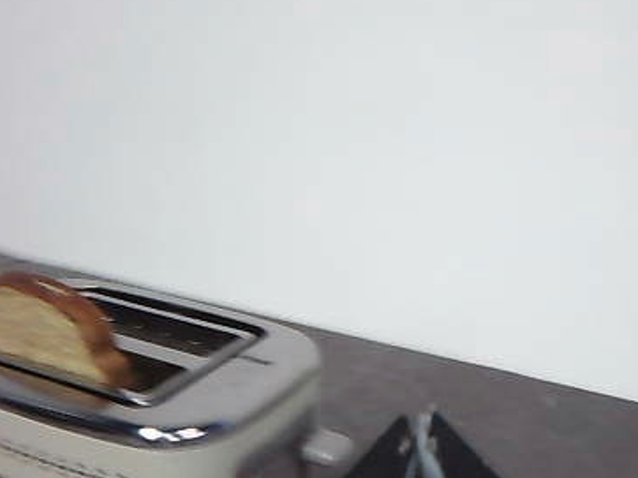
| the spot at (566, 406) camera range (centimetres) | 77.3 |
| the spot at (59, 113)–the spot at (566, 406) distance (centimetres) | 70.0 |
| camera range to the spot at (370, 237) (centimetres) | 88.1 |
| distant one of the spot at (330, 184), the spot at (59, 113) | spot at (59, 113) |
